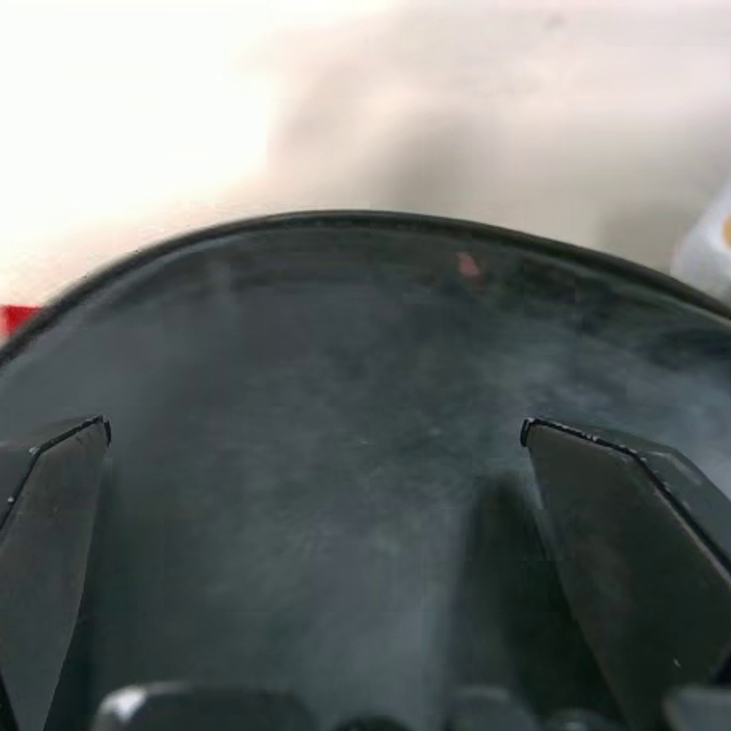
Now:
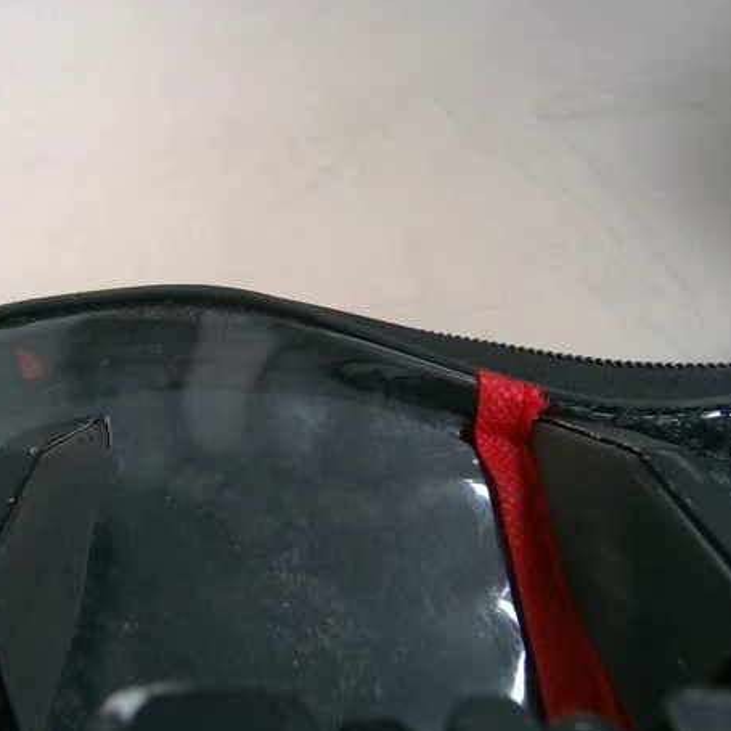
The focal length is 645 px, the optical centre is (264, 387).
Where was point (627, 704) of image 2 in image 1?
on the gripper
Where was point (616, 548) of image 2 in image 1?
on the gripper
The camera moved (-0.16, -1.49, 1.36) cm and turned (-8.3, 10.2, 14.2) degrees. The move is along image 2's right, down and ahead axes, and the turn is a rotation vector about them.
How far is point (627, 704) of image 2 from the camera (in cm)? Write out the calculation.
In image 1: it moves with the camera, so can't triangulate
Depth ≈ 7.7 cm
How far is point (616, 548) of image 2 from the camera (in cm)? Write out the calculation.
In image 1: it moves with the camera, so can't triangulate
Depth ≈ 8.1 cm
